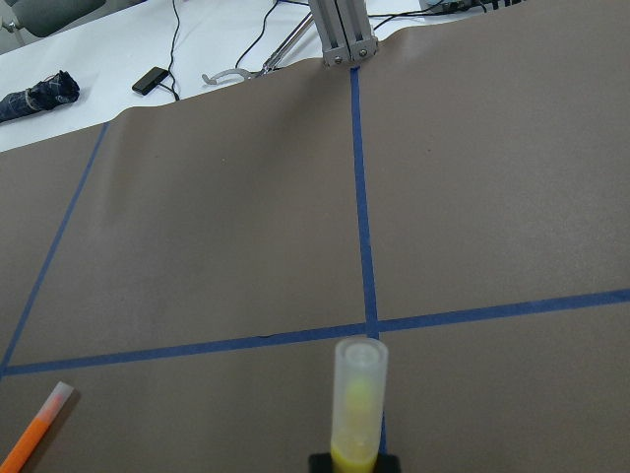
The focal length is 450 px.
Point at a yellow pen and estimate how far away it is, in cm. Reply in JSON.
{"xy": [359, 415], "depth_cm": 15.9}
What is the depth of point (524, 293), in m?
0.351
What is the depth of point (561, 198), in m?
0.387
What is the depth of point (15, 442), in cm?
42.1
